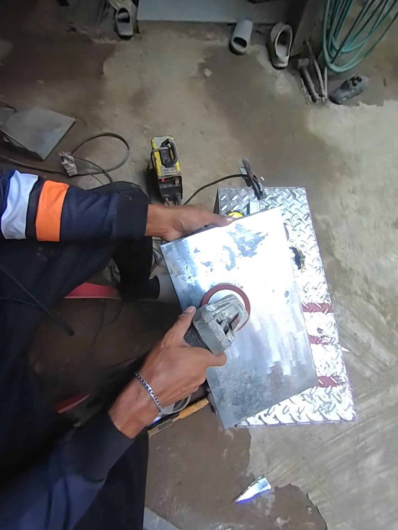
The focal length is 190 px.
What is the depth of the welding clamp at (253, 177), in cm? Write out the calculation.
Edge pixels: (242, 160), (265, 198)
Actual size ≈ 15.2 cm
Apparent size = √((265 − 242)² + (198 − 160)²) = 44 px
Depth = focal length × actual size ÷ apparent size = 190 × 15.2 ÷ 44 = 65.6 cm
